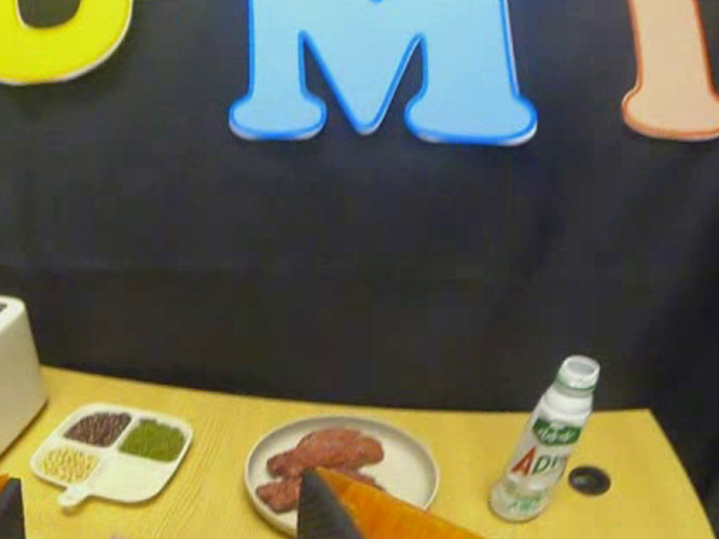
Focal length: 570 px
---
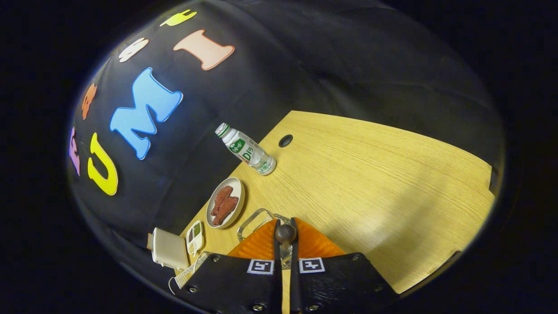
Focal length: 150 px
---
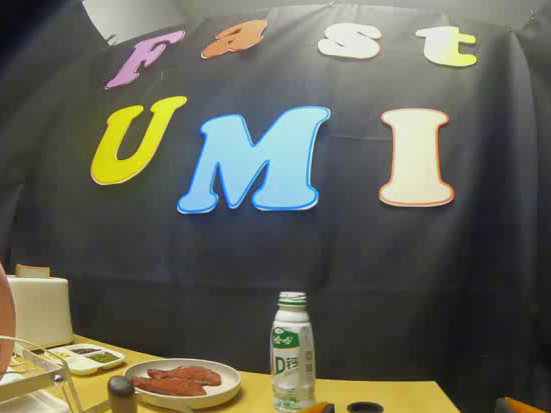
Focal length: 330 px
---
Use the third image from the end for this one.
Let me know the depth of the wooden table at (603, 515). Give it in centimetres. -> 49.0 cm
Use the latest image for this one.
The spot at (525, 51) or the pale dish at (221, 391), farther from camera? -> the spot at (525, 51)
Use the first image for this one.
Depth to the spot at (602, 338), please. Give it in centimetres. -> 71.0 cm
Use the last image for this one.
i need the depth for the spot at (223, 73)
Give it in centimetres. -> 90.6 cm
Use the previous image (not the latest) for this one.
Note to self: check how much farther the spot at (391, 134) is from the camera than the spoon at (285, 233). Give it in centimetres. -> 11.8 cm
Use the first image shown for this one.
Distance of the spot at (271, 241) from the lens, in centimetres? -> 66.6 cm
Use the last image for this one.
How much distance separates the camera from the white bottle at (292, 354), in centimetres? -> 36.0 cm
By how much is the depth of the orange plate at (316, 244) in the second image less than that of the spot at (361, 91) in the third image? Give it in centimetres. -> 67.6 cm
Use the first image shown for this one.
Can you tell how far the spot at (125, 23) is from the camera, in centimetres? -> 56.7 cm
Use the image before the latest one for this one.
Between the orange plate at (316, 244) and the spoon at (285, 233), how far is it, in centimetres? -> 2.6 cm
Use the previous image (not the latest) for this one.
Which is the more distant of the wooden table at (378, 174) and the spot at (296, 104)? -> the spot at (296, 104)
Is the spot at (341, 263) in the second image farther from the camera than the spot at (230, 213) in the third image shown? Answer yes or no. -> no
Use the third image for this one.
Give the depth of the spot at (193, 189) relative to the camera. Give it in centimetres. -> 77.6 cm
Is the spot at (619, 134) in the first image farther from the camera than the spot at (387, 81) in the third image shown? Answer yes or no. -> no
